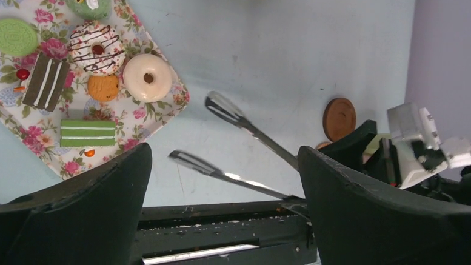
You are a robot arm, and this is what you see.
- If the gripper must move toward the green disc, should it shift right or left in the camera image?
- left
- Which of the white doughnut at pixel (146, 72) or the green disc could be slid left, as the camera sees it, without getting any closer to the other?
- the green disc
- In a NumPy image array indexed as img[row, col] with row 0 at the top, is the row index of the cake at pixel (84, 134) smaller than that of the green disc?
- no
- If you index the photo as a matrix with rows counted from the top, does the cake sit in an earlier row than the green disc?
- no
- Which side of the cake do I nudge, left or right, so it ends up farther from the middle of the image?
- right
